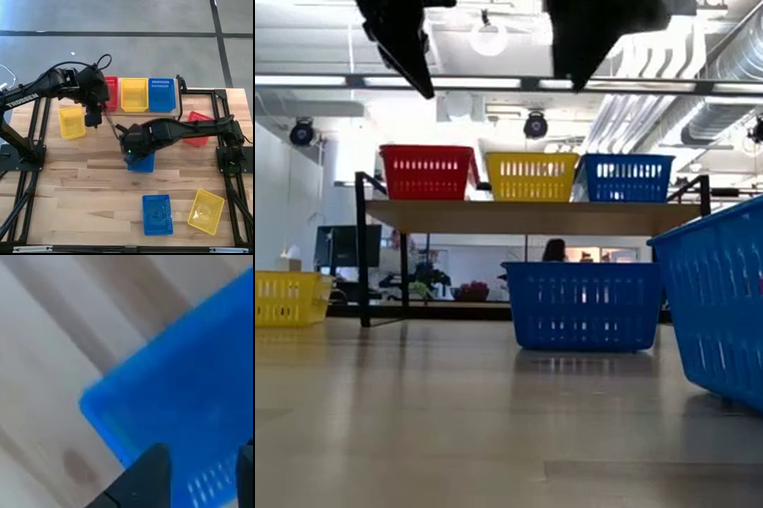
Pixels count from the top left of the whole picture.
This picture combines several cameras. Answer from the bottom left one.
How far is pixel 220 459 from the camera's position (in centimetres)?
30.6

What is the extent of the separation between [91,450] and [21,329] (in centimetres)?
11.0

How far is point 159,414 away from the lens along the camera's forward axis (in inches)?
12.20

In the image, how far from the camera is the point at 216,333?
304 millimetres

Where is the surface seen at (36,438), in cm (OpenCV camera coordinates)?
(-7.0, 4.5, 32.0)

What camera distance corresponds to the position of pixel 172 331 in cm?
30.7

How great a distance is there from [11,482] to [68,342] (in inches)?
4.74

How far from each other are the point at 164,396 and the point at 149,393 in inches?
0.46

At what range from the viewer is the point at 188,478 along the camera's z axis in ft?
1.014

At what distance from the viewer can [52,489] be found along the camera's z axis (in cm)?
32.0

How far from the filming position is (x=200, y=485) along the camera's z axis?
30.8cm

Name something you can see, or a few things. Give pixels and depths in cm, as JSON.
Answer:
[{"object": "blue basket", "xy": [224, 389], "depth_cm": 30.5}]

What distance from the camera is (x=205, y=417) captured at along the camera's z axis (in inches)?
12.06

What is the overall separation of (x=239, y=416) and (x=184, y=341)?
0.239ft

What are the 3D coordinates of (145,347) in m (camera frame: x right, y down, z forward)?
(0.016, -0.026, 0.310)
